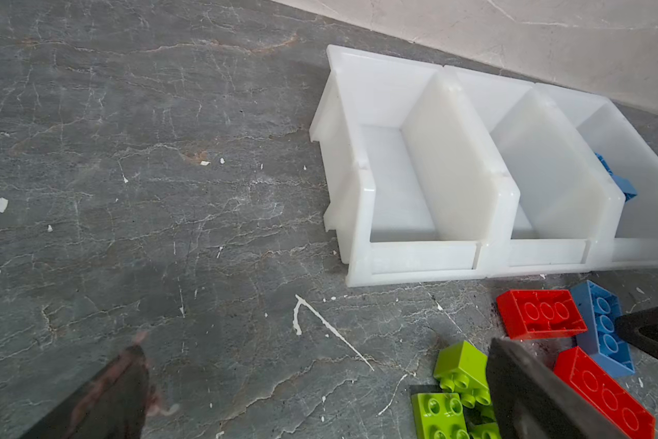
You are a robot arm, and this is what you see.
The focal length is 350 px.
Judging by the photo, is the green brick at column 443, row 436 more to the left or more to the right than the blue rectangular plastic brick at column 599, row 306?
left
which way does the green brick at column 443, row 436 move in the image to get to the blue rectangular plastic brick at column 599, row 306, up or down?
up
